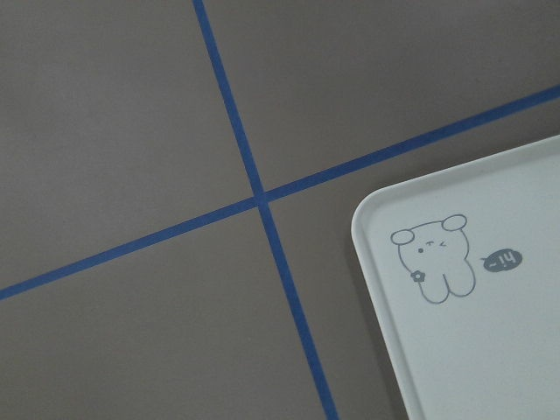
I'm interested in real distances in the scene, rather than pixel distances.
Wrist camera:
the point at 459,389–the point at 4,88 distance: 53.2 centimetres.
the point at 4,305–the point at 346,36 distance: 42.4 centimetres.
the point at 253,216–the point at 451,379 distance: 20.5 centimetres.
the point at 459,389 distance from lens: 30.7 centimetres.
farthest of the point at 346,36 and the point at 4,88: The point at 4,88.
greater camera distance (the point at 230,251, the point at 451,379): The point at 230,251.
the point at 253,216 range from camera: 36.4 centimetres.
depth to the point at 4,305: 40.8 centimetres.
